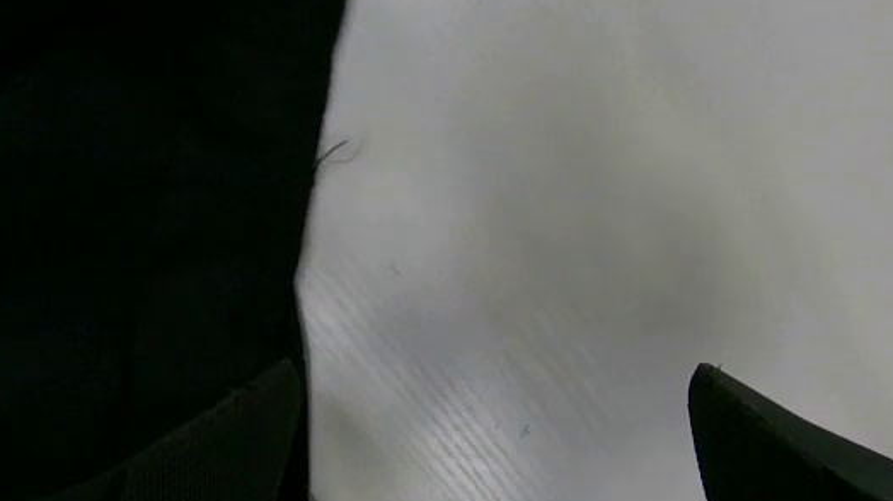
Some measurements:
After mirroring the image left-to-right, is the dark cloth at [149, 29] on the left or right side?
Right
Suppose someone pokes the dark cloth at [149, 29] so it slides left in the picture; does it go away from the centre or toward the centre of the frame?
Away from the centre
